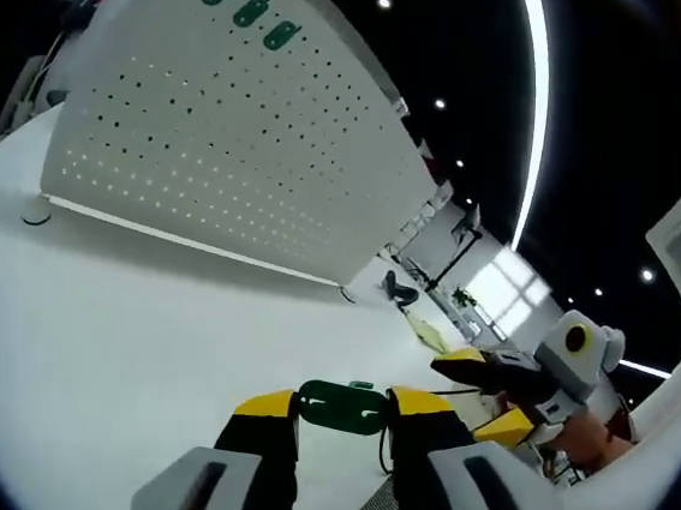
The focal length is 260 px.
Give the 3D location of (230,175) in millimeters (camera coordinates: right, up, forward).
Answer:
(-152, 112, 318)

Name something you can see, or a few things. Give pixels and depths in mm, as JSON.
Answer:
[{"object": "white table", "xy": [129, 337], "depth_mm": 165}, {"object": "white pegboard", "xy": [236, 136], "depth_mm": 282}, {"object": "green hook", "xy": [342, 408], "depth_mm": 100}]

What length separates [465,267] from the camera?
5320 mm

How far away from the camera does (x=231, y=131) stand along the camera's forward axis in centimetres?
27.4

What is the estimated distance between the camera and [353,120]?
0.359 m

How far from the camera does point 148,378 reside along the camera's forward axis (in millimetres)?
153

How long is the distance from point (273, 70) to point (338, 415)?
345 mm

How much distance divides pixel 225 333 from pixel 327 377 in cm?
16.3

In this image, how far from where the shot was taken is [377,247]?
2.162ft

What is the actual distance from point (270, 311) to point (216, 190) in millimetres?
200

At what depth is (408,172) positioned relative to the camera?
517mm

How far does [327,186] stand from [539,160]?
103.88 inches

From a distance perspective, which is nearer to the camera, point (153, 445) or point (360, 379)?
point (153, 445)

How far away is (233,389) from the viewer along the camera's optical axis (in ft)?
0.711

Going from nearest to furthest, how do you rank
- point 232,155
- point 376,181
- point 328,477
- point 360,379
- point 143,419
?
point 143,419 < point 328,477 < point 232,155 < point 360,379 < point 376,181

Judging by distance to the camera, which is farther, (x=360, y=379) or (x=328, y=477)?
(x=360, y=379)

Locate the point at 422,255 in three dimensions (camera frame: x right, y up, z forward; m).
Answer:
(1.786, 0.015, 5.365)

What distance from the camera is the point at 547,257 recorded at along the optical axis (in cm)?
396.1
